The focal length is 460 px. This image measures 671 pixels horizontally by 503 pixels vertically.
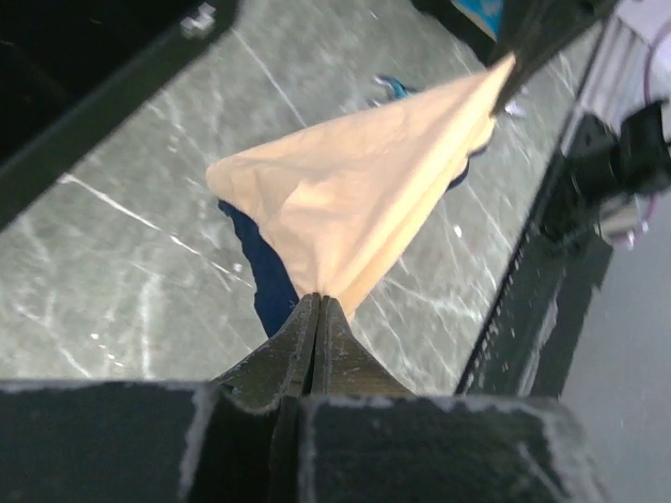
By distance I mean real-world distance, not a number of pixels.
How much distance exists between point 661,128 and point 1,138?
0.581 meters

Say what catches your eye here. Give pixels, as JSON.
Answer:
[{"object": "underwear", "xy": [370, 175]}]

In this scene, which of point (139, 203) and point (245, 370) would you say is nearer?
point (245, 370)

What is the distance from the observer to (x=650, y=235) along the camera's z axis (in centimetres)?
61.7

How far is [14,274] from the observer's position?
1.183 feet

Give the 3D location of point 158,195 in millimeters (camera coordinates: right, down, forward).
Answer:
(-156, -49, 408)

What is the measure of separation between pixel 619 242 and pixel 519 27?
0.486 m

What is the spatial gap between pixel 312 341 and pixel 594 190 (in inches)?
21.56

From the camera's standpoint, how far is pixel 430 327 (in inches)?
18.84

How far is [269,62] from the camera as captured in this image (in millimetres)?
469

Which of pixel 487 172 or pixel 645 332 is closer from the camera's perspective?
pixel 487 172

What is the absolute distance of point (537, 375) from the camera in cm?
50.9

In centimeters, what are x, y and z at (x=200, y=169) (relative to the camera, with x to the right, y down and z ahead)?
(-12.4, -7.6, 42.5)

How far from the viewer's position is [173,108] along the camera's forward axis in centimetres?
42.7

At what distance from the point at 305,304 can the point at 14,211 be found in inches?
13.06

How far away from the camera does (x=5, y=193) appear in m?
0.323

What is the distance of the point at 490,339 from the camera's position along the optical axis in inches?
19.73

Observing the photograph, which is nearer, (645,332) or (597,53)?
(645,332)
